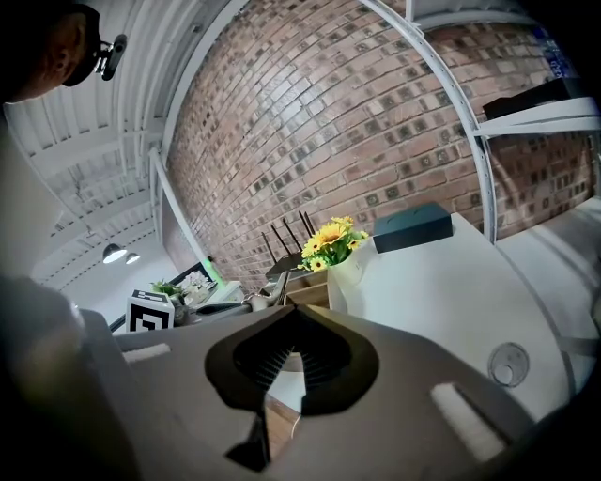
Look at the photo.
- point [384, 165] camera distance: 16.8in
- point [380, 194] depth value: 18.8in
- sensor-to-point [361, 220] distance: 21.9in
